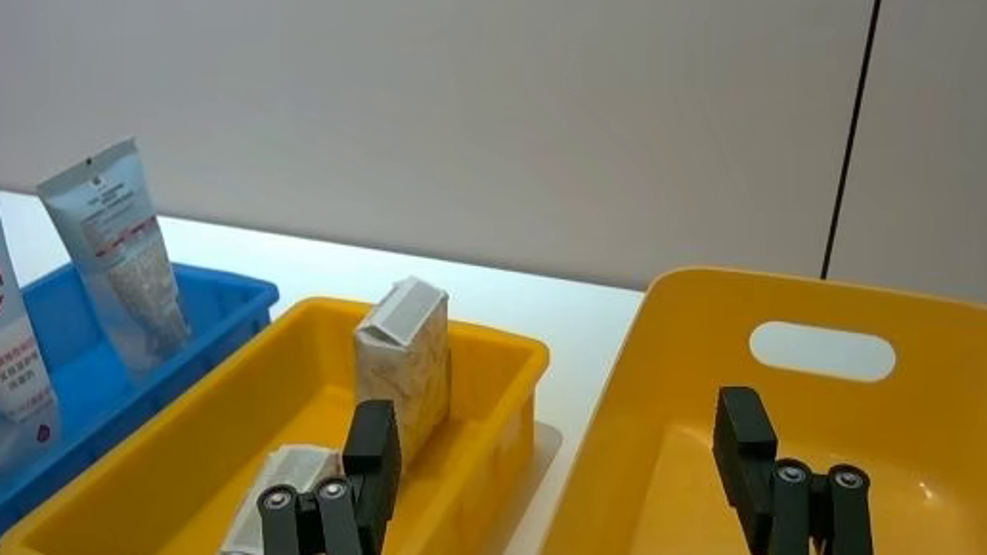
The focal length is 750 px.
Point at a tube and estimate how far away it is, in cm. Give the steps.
Position in the image: (96, 201)
Opposite edges: (85, 281), (162, 244)
Size in pixels = sqrt((162 - 85)**2 + (281 - 244)**2) = 85 px
Physical size ~ 4.9 cm
Depth = focal length * physical size / size in pixels = 750 * 4.9 / 85 = 43.2 cm
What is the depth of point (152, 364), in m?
0.502
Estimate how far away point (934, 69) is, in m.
0.509
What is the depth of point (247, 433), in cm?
46.1
